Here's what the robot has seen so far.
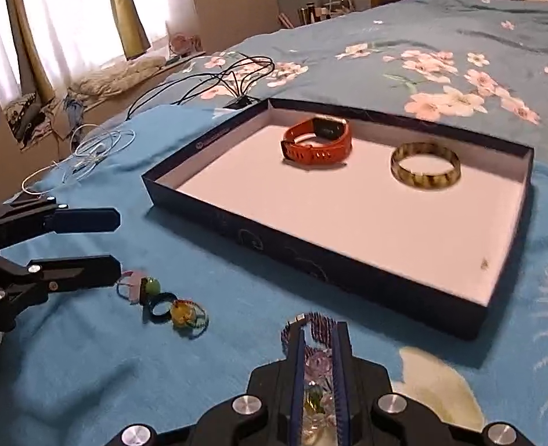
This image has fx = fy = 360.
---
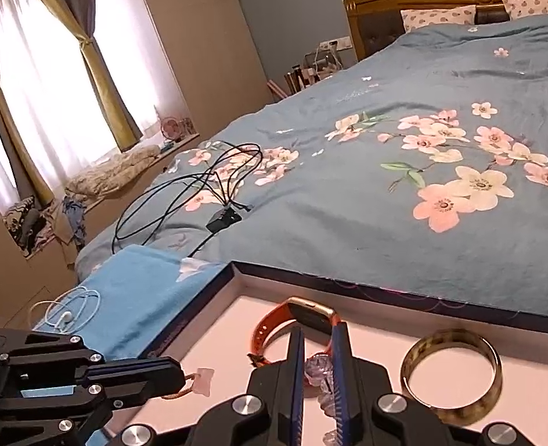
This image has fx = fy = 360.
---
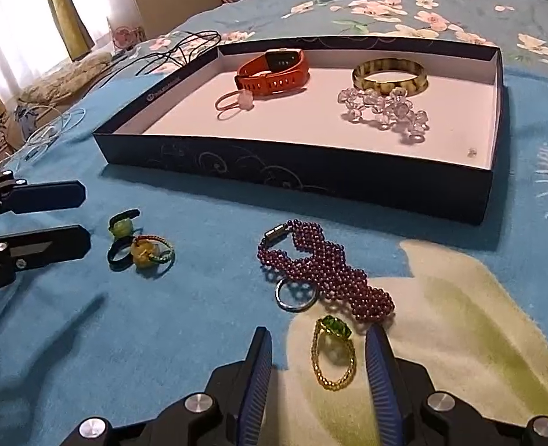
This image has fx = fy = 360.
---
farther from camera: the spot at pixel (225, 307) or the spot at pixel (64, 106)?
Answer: spot at pixel (64, 106)
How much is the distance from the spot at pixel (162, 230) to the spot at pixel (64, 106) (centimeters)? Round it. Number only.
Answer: 220
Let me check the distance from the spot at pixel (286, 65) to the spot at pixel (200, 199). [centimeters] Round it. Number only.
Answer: 18
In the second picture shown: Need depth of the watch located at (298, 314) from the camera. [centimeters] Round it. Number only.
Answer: 26
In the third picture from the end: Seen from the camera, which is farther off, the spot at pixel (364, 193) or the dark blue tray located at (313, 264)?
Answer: spot at pixel (364, 193)
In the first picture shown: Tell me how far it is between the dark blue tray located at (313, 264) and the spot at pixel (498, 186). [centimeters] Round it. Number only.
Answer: 17
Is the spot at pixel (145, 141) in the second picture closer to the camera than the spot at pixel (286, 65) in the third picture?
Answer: No.
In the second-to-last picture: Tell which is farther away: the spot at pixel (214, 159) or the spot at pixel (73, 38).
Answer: spot at pixel (73, 38)
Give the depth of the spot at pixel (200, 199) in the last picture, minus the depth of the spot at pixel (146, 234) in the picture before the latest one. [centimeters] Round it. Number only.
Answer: -61
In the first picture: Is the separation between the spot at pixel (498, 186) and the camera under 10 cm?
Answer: No.
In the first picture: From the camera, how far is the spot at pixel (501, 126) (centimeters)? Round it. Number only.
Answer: 45
